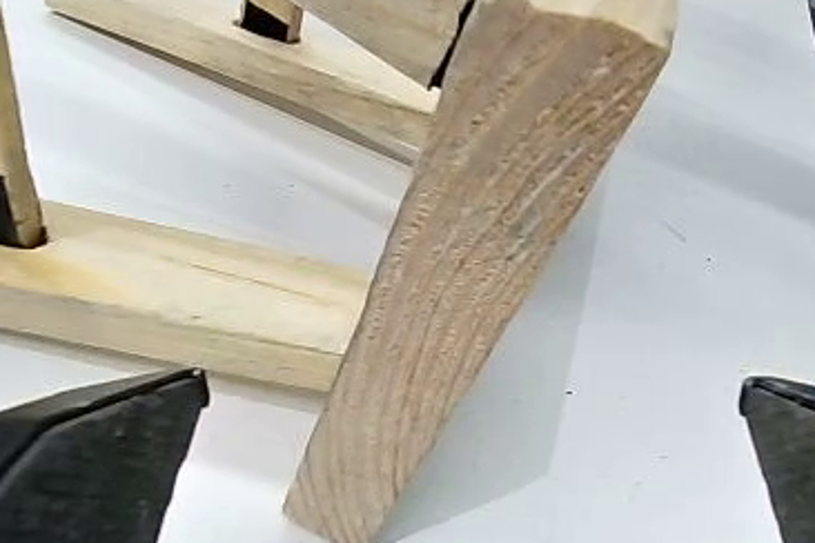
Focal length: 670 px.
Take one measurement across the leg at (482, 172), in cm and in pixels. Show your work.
Physical size ≈ 2.5 cm
Edges: (427, 144), (571, 219)
Size in the image = √((571 - 427)² + (219 - 144)²) = 162 px
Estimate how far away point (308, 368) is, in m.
0.191
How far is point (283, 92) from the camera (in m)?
0.301
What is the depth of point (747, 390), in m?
0.099
